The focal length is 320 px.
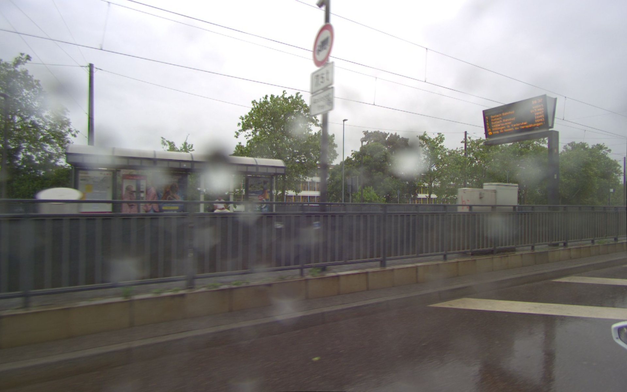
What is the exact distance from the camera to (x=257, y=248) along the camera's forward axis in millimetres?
4061

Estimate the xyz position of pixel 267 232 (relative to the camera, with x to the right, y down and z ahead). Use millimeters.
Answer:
(-625, 420, 4181)

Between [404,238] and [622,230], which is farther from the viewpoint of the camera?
[622,230]

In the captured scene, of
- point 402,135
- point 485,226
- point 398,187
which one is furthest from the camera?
point 402,135

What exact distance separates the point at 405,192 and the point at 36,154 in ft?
138

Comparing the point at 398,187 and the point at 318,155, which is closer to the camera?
the point at 318,155

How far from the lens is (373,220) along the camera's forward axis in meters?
16.5

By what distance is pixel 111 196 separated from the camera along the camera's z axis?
43.6 feet

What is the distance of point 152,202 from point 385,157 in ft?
131

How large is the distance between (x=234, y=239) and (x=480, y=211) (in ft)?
16.0

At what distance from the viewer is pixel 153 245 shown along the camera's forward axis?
137 inches

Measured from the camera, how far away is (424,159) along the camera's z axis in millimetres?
46352

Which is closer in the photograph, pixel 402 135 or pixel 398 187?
pixel 398 187

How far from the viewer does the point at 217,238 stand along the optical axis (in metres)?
3.80

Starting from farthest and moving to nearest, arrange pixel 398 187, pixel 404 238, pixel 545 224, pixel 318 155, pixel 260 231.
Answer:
pixel 398 187, pixel 318 155, pixel 545 224, pixel 404 238, pixel 260 231

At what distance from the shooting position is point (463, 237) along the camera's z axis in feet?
19.8

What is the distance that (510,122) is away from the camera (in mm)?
8593

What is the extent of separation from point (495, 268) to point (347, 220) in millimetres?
9692

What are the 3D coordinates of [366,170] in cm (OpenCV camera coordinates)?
(714, -388, 4564)

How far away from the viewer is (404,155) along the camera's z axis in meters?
42.0

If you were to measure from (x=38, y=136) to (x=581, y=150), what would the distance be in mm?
76441

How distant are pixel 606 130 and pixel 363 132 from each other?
38211 mm

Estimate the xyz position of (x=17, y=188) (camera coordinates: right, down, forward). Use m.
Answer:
(-20.48, -0.64, 22.04)
